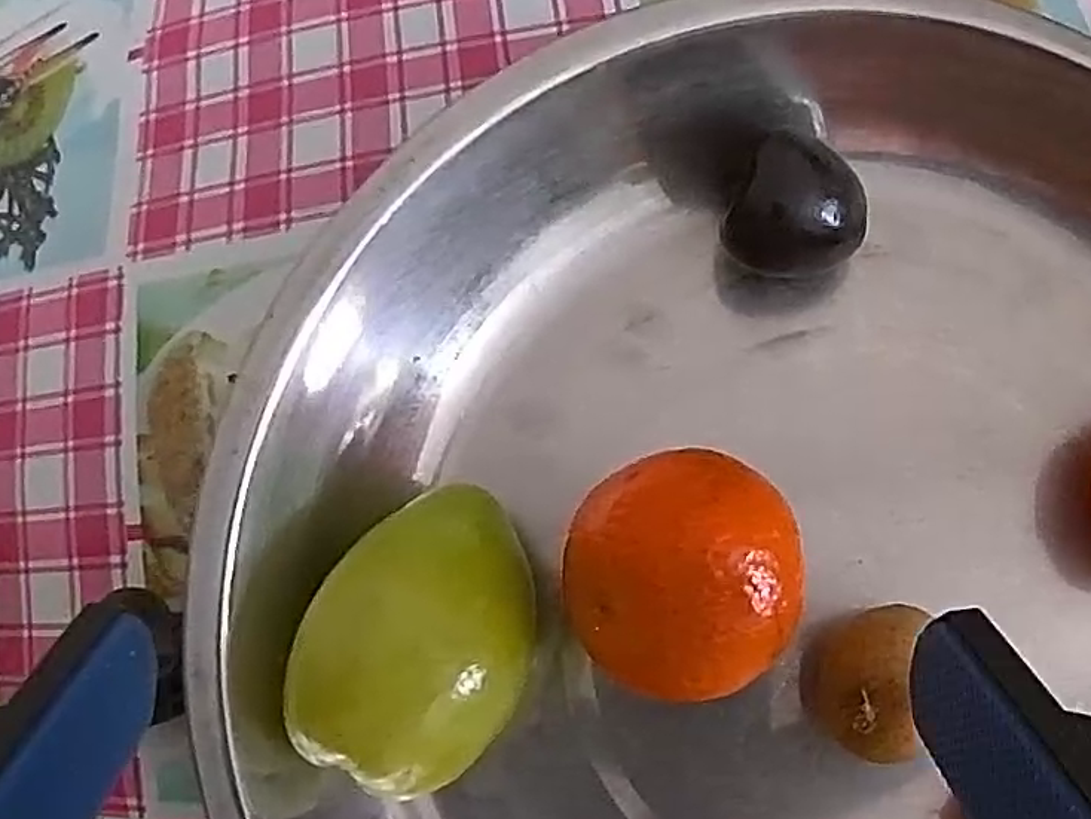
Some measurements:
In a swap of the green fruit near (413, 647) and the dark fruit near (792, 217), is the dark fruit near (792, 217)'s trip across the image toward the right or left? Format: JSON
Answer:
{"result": "left"}
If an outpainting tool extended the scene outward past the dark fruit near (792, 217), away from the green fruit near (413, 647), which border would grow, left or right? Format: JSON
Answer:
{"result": "right"}
